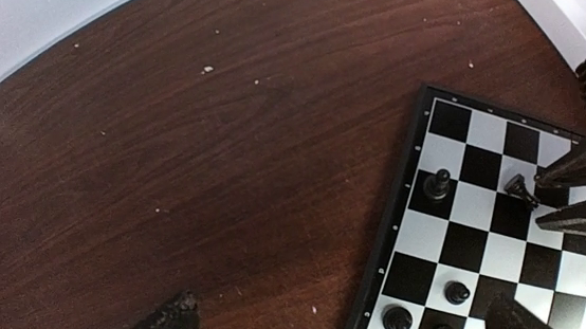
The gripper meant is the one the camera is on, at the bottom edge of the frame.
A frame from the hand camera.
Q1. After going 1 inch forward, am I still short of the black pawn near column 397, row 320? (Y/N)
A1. Y

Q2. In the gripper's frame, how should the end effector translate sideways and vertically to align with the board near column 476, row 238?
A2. right 3.8 inches, down 3.1 inches

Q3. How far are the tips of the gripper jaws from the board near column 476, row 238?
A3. 6.8 inches

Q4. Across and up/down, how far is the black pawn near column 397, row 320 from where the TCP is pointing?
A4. right 1.4 inches, down 4.4 inches

